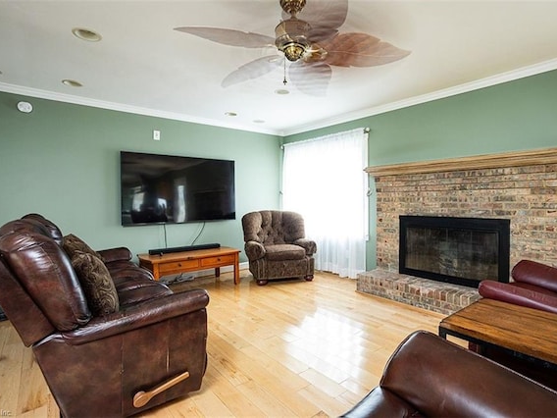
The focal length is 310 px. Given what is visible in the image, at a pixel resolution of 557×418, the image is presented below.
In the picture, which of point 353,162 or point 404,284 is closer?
point 404,284

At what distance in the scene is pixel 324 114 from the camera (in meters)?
4.69

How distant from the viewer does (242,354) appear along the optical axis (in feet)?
7.95

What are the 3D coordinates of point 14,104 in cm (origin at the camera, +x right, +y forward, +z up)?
(-291, 360, 115)

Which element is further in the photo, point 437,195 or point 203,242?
point 203,242

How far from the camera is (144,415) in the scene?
178 cm

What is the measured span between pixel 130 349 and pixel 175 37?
2224 millimetres

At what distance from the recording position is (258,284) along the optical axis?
441 centimetres

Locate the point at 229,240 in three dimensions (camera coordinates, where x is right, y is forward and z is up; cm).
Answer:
(-80, 529, -53)

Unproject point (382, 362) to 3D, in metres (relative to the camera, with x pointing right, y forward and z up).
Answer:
(0.75, 2.23, -1.11)

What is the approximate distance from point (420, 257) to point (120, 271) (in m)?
3.36

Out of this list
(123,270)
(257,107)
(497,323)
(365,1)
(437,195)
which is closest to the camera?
(497,323)

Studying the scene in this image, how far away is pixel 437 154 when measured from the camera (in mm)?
3723

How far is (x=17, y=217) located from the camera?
11.9ft

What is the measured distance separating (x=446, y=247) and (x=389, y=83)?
1.99 metres

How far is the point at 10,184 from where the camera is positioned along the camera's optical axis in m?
3.59

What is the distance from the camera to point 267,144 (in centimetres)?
575

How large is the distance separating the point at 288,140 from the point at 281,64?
3.14 meters

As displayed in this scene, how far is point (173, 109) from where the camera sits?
175 inches

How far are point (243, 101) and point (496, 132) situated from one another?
2.94m

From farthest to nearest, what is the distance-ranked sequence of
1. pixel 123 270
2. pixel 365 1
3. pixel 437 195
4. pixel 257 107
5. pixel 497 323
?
1. pixel 257 107
2. pixel 437 195
3. pixel 123 270
4. pixel 365 1
5. pixel 497 323

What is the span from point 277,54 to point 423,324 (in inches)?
107

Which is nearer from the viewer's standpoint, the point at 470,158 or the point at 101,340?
the point at 101,340
